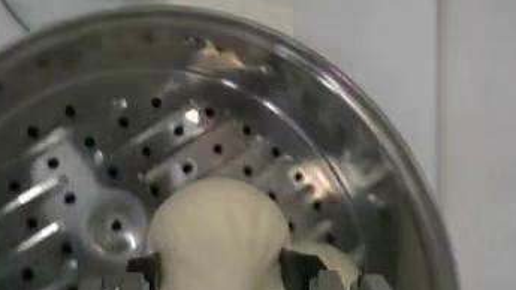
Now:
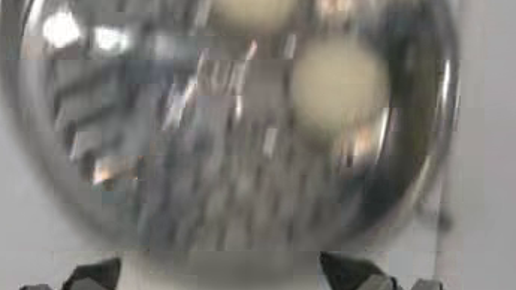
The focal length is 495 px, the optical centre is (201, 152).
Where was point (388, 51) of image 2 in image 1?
[364, 259]
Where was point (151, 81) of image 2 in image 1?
out of view
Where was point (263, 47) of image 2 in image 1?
hidden
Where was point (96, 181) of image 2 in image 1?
out of view
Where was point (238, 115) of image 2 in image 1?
out of view
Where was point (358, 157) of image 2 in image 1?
out of view
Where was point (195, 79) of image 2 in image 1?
out of view
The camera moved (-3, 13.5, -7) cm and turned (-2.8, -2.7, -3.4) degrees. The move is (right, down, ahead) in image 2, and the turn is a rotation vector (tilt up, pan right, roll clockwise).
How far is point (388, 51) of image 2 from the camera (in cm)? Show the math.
Same point in image 1: (364, 259)
Lens distortion: small
Corrected for the turn = (364, 259) rotated by (2.8, 2.7, 3.4) degrees = (383, 246)
Disparity in y = 246 − 51 = 195 px
Pixels from centre = 246 − 152 = 94 px
Depth = (focal length × move down − pixels from centre × move ahead) / disparity = (495 × 13.5 − 94 × (-7)) / 195 = (6682.5 − (-658)) / 195 = 7340.5 / 195 = 37.6 cm
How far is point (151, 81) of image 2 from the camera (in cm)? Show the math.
Same point in image 1: out of view, so can't triangulate
Estimated depth ≈ 35.1 cm
